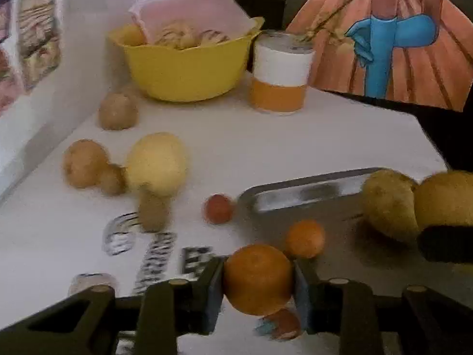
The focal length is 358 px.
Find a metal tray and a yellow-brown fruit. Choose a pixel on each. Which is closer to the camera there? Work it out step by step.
Metal tray: at (302, 189), depth ≈ 32.9 cm
Yellow-brown fruit: at (389, 203), depth ≈ 27.6 cm
Comparison: 27.6 < 32.9
Answer: yellow-brown fruit
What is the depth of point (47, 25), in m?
0.287
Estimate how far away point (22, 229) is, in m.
0.246
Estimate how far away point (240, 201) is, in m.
0.302
